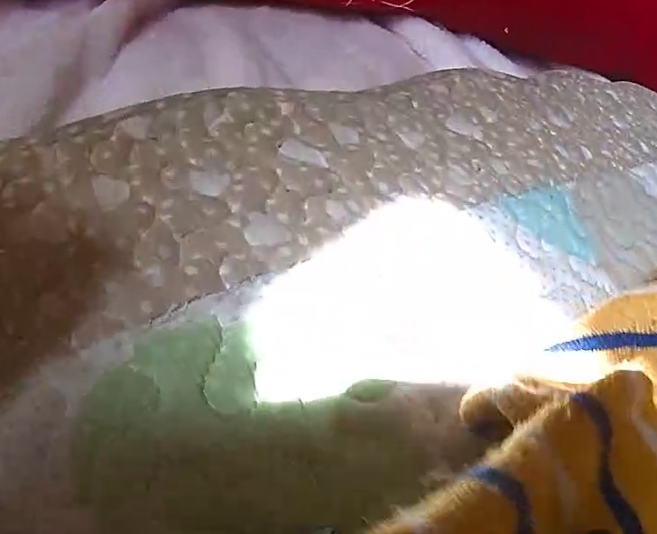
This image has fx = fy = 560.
I'd like the distance from the camera to pixel (464, 382).
1. 319 millimeters 2. 661 millimeters 3. 154 millimeters

3

I'd like the distance from the camera to pixel (30, 375).
1. 286 millimeters 2. 182 millimeters 3. 116 millimeters

3

I'd like the distance from the camera to pixel (26, 222).
1. 89 millimeters 2. 145 millimeters

2

I'd like the distance from the camera to pixel (456, 96).
1. 278 millimeters 2. 604 millimeters

1

I'd like the distance from the camera to pixel (39, 216).
1. 291 millimeters 2. 148 millimeters

2

I'd like the distance from the camera to pixel (457, 375).
1. 107 millimeters 2. 224 millimeters 3. 155 millimeters 4. 324 millimeters

3

